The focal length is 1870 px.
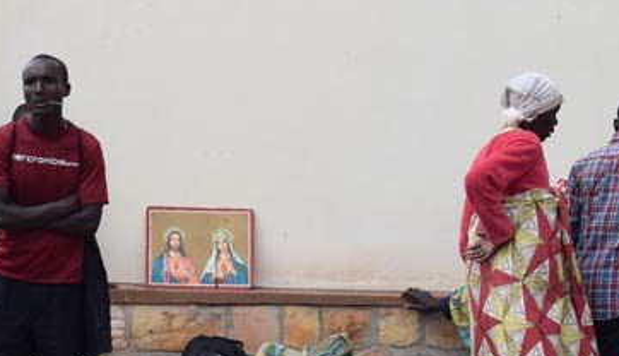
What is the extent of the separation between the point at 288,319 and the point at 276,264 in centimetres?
32

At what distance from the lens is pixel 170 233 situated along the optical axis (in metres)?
9.77

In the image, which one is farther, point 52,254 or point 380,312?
point 380,312

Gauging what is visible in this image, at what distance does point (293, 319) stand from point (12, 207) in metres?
2.66

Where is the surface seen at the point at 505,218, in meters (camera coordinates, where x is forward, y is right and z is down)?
(8.15, 0.84, 0.17)

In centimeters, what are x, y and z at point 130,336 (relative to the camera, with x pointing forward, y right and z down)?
(963, -93, 82)

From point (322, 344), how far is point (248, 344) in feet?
1.28

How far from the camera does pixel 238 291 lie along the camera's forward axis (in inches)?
381

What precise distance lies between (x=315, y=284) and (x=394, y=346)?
0.53m

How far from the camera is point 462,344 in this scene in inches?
382

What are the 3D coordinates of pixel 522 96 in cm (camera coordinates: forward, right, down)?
(828, 93, -35)

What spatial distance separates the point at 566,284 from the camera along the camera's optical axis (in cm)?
825

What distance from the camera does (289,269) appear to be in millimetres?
9858

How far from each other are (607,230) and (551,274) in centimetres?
41

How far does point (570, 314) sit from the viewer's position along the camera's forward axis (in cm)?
822

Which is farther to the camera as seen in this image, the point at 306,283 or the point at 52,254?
the point at 306,283

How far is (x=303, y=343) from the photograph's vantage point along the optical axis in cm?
971

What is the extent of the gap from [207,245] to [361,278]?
83 centimetres

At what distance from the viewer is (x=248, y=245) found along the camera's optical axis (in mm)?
9784

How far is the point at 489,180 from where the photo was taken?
8.12m
